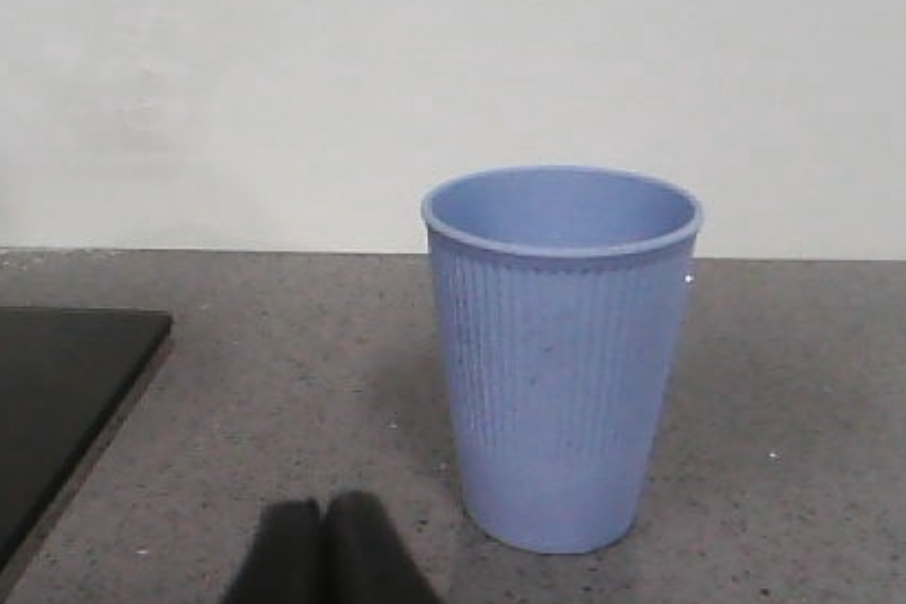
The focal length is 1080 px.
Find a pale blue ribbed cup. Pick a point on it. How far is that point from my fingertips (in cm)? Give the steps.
Where the fingertips would meet: pixel (347, 578), depth ≈ 11.7 cm
Pale blue ribbed cup: pixel (558, 263), depth ≈ 28.5 cm
Forward = object depth - fingertip depth = 28.5 - 11.7 = 16.8 cm
Right of the fingertips ≈ 6.0 cm
Down from the fingertips ≈ -3.6 cm
Straight-line distance = sqrt(forward^2 + right^2 + down^2) = sqrt(16.8^2 + 6.0^2 + (-3.6)^2) = 18.2 cm
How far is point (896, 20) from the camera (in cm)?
51.4
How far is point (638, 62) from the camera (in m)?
0.537
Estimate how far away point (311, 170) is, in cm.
58.2
